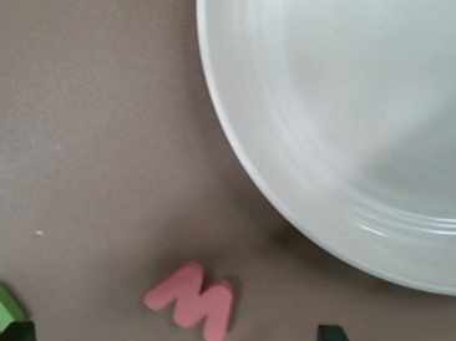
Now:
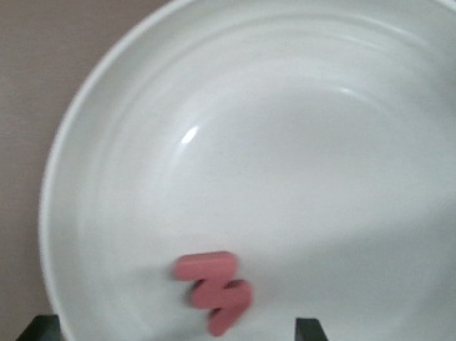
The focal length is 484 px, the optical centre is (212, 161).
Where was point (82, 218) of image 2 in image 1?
[244, 73]
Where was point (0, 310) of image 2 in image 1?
[176, 219]
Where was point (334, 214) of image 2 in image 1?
out of view
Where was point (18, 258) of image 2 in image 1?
[178, 156]
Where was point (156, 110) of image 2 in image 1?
out of view
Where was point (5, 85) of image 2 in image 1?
out of view
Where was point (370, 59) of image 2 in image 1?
out of view
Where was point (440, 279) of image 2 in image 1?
out of view
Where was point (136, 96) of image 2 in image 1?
out of view
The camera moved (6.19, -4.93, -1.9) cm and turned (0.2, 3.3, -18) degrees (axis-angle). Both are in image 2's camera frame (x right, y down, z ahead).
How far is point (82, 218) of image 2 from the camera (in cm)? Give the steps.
Match in image 1: (244, 73)
Lens distortion: small
Corrected for the turn = (244, 73) rotated by (-0.2, -3.3, 18) degrees = (242, 85)
Disparity in x = 242 - 82 = 160 px
Pixels from centre = 242 - 212 = 30 px
Depth = (focal length · move right - pixels from centre · move ahead) / disparity = (484 · 6.19 - 30 · (-1.9)) / 160 = (2995.96 - (-57)) / 160 = 3052.96 / 160 = 19.1 cm
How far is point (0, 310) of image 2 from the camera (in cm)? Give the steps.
Match in image 1: (176, 219)
Lens distortion: small
Corrected for the turn = (176, 219) rotated by (-0.2, -3.3, 18) degrees = (132, 203)
Disparity in x = 132 - 0 = 132 px
Pixels from centre = 132 - 212 = -80 px
Depth = (focal length · move right - pixels from centre · move ahead) / disparity = (484 · 6.19 - (-80) · (-1.9)) / 132 = (2995.96 - 152) / 132 = 2843.96 / 132 = 21.5 cm
